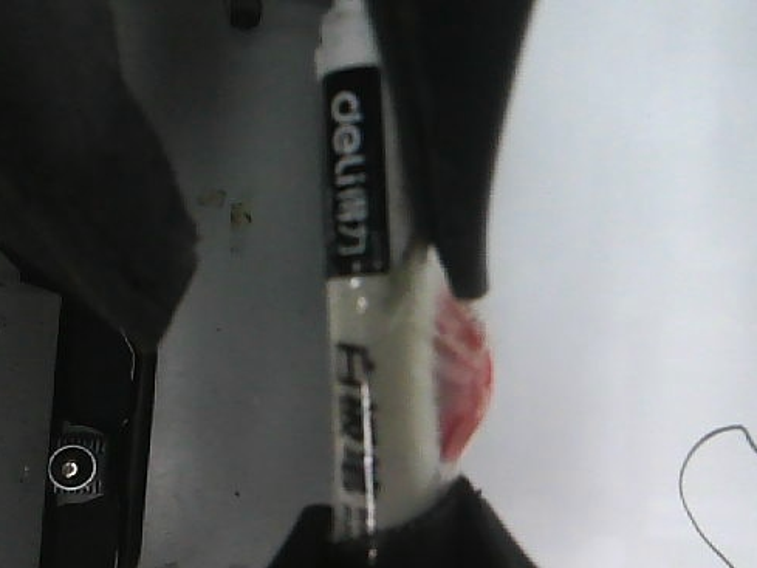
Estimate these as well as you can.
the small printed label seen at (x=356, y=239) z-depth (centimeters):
10
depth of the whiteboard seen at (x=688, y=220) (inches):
13
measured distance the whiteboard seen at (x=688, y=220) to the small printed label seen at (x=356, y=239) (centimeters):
26
